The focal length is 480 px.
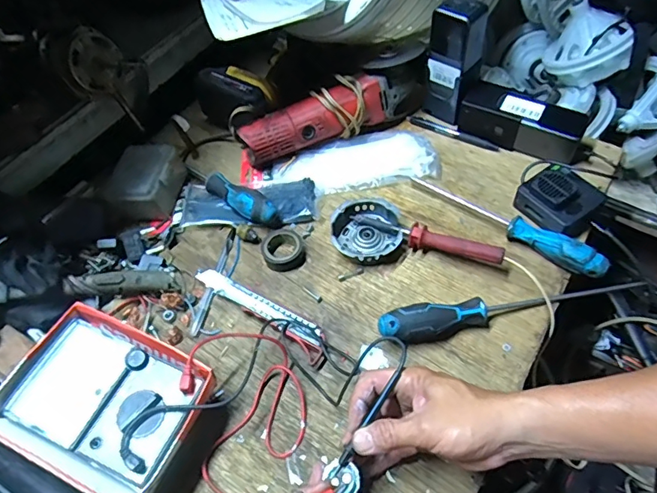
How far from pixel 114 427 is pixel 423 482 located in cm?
27.9

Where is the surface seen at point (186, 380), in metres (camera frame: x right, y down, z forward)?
(-0.127, 0.120, 0.435)

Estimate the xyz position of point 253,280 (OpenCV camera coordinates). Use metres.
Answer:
(-0.089, 0.041, 0.572)

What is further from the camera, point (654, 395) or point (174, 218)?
point (174, 218)

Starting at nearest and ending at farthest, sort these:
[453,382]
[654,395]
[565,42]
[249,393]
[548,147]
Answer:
1. [654,395]
2. [453,382]
3. [249,393]
4. [548,147]
5. [565,42]

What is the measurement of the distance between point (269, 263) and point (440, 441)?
0.959 feet

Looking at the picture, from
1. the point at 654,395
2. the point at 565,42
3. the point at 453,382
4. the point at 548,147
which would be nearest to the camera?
the point at 654,395

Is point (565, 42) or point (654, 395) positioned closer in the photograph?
point (654, 395)

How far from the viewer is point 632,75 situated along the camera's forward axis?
72.5 cm

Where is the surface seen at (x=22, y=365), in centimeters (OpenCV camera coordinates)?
(-28.4, 11.1, 45.6)

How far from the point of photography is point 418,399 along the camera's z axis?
40.1 cm

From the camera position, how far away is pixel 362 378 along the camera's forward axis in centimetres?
41.8

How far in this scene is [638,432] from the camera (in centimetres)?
33.1

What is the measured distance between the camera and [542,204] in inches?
21.56

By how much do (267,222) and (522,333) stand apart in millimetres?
322

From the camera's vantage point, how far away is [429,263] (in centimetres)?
55.8

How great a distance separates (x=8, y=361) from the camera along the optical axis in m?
0.51

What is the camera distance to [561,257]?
0.53 m

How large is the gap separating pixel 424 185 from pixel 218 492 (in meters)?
0.42

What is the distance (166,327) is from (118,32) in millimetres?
454

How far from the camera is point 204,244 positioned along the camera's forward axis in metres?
0.61

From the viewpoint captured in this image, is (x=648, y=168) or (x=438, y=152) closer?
(x=438, y=152)

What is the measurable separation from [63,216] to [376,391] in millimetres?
422
